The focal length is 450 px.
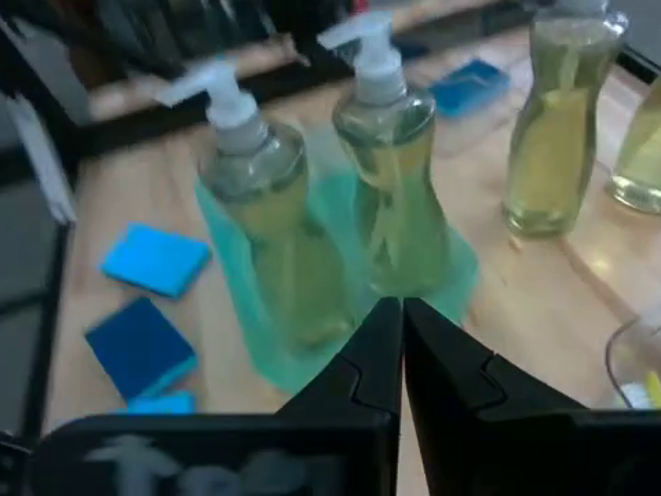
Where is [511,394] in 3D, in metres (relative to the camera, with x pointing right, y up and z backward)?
(0.025, -0.020, -0.060)

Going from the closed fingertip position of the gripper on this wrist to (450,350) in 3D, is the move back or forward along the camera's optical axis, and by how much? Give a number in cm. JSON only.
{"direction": "back", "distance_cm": 3.3}

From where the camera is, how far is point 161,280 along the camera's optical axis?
461 mm

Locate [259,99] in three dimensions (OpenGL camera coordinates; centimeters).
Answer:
(-9.8, 20.8, -64.0)

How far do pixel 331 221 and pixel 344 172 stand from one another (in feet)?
0.246

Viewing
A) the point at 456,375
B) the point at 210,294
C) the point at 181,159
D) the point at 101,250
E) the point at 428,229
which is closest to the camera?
the point at 456,375

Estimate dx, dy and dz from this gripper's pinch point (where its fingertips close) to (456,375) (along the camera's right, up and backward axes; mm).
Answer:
(-1, 0, 42)

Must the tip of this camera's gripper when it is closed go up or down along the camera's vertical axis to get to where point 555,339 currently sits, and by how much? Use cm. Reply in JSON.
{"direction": "down", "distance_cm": 5.6}

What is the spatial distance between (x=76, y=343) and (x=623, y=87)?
2.220 feet

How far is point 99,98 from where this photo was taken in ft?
2.381

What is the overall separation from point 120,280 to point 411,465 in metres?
0.345

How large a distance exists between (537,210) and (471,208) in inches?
2.88

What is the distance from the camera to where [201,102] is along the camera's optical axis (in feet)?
2.103

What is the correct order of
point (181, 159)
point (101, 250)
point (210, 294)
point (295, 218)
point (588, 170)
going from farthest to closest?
1. point (181, 159)
2. point (101, 250)
3. point (210, 294)
4. point (588, 170)
5. point (295, 218)

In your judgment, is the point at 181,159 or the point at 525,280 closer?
the point at 525,280

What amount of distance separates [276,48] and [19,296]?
1.595 feet

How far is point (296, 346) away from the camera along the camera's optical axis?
35.7 centimetres

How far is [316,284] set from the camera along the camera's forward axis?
1.056 ft

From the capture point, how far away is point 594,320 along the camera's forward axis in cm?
35.2

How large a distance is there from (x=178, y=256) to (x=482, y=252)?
307 millimetres

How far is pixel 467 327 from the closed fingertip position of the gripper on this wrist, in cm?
28.7

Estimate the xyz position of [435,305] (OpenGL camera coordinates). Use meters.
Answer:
(0.080, -0.043, -0.333)

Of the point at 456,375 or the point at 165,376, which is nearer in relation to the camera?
the point at 456,375

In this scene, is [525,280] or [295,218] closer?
[295,218]

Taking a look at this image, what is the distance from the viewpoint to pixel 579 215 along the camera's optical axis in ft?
1.378

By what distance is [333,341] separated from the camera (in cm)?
36.3

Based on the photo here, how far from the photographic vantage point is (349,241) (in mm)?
450
